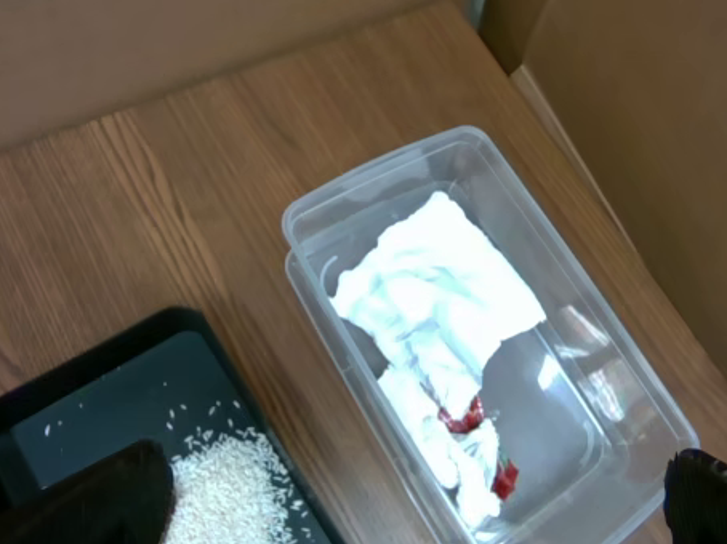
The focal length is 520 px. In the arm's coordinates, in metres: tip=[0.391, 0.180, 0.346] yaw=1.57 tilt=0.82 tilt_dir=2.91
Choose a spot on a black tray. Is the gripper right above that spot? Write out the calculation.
Black tray: pixel (96, 405)
Going straight down, the gripper lands at: (317, 467)
Offset right in the image ≈ -0.170 m
Offset up in the image ≈ 0.042 m
Image right, in the arm's axes = (cos(yaw), sin(yaw)) = (cos(1.57), sin(1.57)) = (0.001, 1.000)
Image up, in the arm's axes = (-sin(yaw), cos(yaw)) = (-1.000, 0.001)
Move = offset right × image right + offset up × image up = -0.170 × (0.001, 1.000) + 0.042 × (-1.000, 0.001) = (-0.042, -0.170) m
Target = tip + move = (0.391, 0.180) + (-0.042, -0.170) = (0.349, 0.010) m
Length of the move = √((-0.042)² + (-0.170)²) = 0.175 m
Lined up (within 0.02 m)? 0.175 ≥ 0.02, so no
